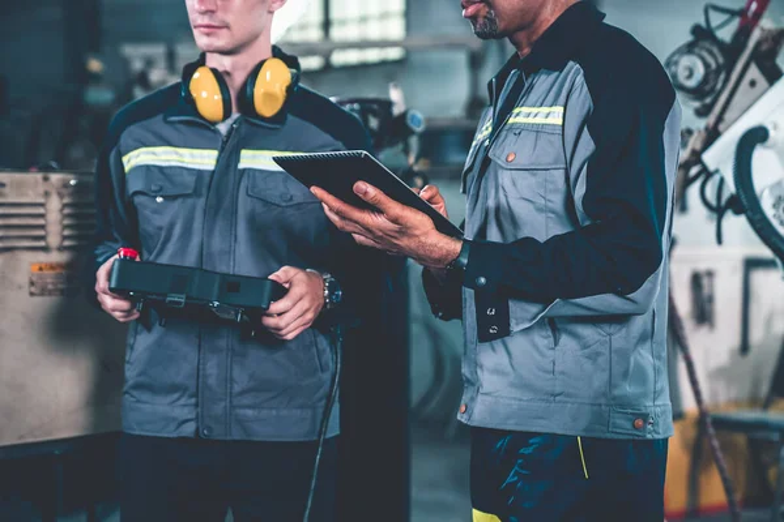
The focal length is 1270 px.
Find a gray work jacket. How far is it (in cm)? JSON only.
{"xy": [222, 234], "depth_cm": 181.4}
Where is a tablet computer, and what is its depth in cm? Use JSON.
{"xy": [353, 172], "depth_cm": 151.7}
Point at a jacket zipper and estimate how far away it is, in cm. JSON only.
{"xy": [201, 259], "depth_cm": 181.1}
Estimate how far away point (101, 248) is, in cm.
191.9
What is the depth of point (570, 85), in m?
1.576
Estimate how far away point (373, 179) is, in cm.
151.5
